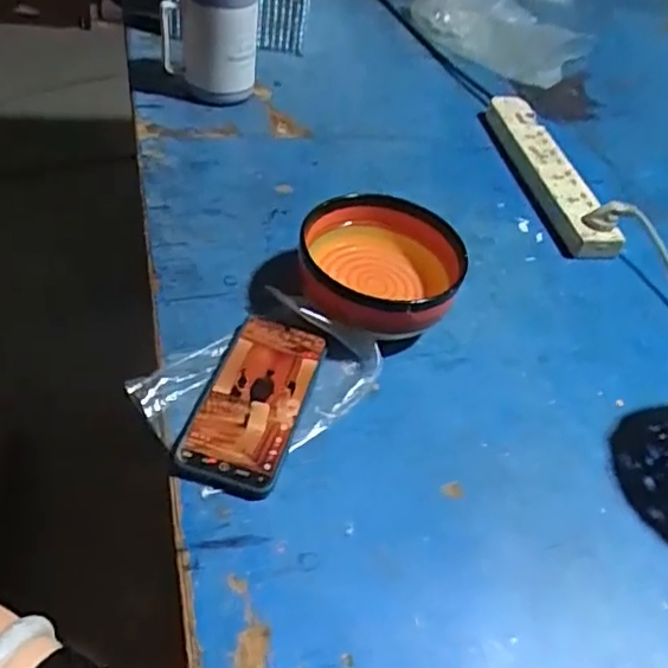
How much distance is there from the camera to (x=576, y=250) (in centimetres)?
72.9

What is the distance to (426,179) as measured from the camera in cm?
80.7

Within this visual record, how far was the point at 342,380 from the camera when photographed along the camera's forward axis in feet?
1.867

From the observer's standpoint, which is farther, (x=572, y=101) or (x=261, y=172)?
(x=572, y=101)

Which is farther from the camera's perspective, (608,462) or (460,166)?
(460,166)

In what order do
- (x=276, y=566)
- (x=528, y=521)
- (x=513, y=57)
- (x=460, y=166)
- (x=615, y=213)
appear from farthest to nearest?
(x=513, y=57), (x=460, y=166), (x=615, y=213), (x=528, y=521), (x=276, y=566)

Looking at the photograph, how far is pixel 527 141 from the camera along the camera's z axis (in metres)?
0.845

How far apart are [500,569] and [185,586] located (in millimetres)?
218

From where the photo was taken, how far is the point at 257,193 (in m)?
0.742

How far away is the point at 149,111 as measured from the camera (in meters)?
0.828

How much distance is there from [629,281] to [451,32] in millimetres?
579

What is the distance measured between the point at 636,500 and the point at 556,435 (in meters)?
0.078

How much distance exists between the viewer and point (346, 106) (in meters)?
0.931

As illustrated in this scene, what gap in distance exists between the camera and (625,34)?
1.118 meters

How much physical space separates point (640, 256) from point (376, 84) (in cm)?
47.9

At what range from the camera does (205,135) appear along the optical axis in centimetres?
80.3

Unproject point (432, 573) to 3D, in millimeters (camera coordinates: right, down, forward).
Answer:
(69, 167, 464)

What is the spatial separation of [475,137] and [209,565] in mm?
655

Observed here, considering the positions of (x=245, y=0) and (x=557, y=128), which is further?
(x=557, y=128)

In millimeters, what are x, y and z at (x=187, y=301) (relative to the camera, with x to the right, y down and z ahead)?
(-135, -30, 615)

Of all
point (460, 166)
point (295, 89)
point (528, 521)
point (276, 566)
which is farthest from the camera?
point (295, 89)

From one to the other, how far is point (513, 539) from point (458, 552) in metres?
0.044

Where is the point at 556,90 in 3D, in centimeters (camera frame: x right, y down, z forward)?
(34.1, -37.3, 102.2)
